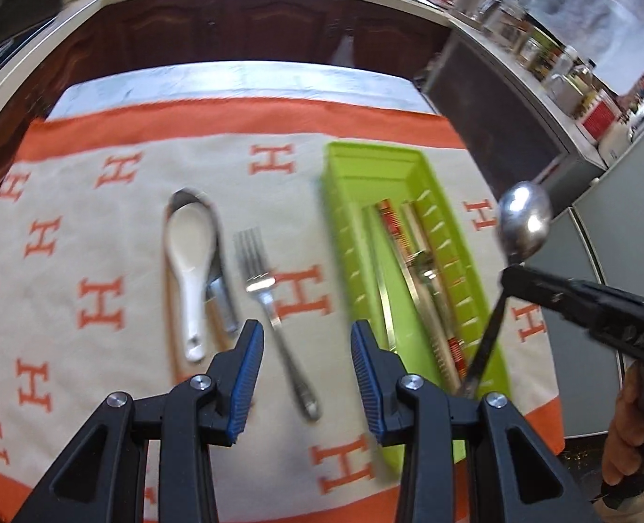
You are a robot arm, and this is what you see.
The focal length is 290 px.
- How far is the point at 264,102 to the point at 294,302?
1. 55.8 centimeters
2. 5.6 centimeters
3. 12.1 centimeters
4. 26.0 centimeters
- 4. 26.0 centimeters
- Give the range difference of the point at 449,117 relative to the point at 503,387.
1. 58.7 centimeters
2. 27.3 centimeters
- 1. 58.7 centimeters
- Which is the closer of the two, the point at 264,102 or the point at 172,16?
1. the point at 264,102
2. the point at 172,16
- 1. the point at 264,102
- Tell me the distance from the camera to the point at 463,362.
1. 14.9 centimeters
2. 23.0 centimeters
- 2. 23.0 centimeters
